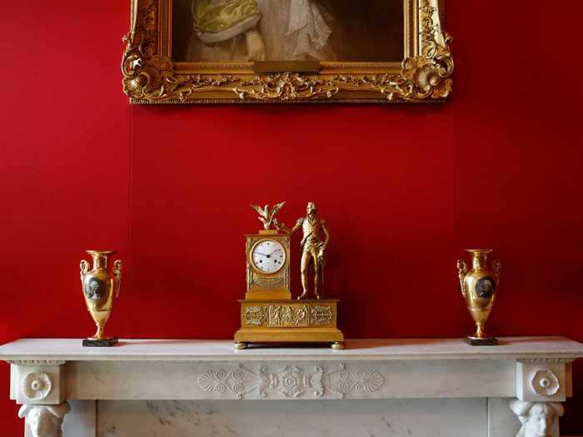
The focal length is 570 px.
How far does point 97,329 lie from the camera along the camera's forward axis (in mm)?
3260

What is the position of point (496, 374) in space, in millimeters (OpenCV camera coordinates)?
(1132, 863, 3150)

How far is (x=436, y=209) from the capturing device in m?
3.55

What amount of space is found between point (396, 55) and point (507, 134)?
86 centimetres

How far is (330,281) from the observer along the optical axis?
3514 mm

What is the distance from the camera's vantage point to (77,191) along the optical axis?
3.54 metres

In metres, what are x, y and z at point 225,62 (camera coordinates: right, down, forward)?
(-0.41, -0.97, 3.55)

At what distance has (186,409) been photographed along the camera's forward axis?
334 cm

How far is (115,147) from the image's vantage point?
3555mm

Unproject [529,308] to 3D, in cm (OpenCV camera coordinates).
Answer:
(146, 55, 351)

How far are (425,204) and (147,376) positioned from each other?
192 centimetres

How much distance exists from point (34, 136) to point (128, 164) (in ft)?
2.02

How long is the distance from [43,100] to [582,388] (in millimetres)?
3780

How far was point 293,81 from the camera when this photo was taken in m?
3.51

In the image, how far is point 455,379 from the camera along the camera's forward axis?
124 inches

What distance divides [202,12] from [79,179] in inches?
50.8

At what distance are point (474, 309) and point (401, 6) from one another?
1914 millimetres

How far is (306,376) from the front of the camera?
3121mm
